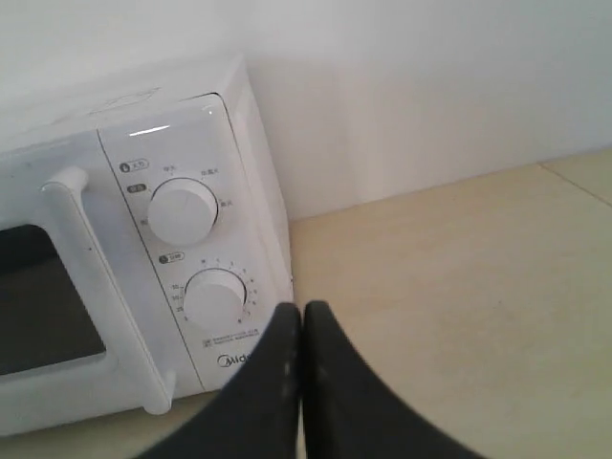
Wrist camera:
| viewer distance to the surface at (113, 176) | 0.319 meters |
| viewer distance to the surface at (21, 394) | 0.384 meters |
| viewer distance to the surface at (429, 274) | 0.505 meters |
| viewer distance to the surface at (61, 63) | 0.599 meters |
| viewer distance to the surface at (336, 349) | 0.091 meters |
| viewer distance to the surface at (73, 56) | 0.596 meters |
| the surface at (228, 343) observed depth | 0.384 meters |
